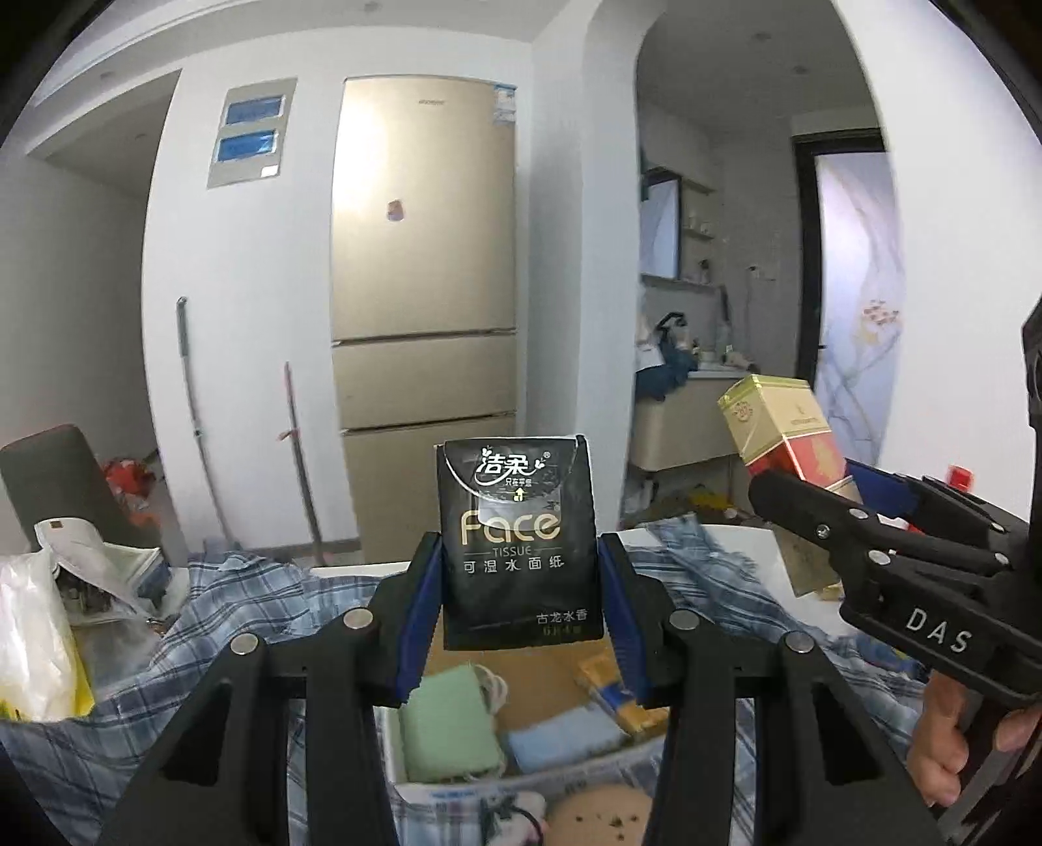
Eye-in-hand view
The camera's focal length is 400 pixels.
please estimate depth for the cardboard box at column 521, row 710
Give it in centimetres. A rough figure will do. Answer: 27
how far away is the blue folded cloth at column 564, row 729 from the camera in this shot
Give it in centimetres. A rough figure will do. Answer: 23
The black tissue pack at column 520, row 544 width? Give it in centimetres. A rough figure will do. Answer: 5
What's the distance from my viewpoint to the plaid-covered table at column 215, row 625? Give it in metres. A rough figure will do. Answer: 0.28
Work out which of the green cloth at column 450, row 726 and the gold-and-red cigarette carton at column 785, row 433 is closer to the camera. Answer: gold-and-red cigarette carton
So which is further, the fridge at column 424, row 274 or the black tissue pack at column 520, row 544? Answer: fridge
